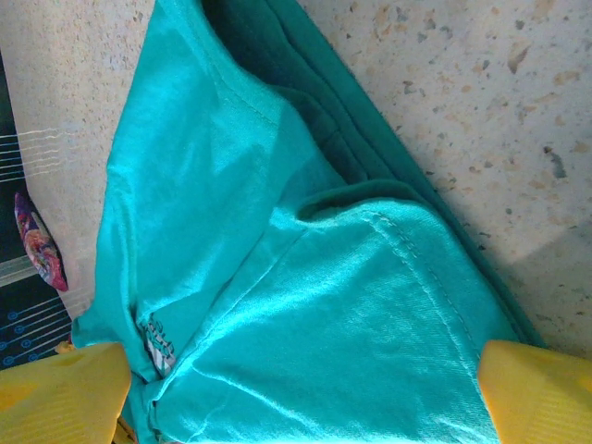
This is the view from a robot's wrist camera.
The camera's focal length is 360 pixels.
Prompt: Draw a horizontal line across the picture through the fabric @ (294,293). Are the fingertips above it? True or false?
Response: false

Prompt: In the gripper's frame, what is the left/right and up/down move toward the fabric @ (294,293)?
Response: 0.3 cm to the left; 2.4 cm down

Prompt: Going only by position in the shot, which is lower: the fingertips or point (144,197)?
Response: the fingertips

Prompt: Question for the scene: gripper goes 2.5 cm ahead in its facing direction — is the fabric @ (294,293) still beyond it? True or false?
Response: true

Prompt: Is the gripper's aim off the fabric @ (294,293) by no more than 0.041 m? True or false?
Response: true

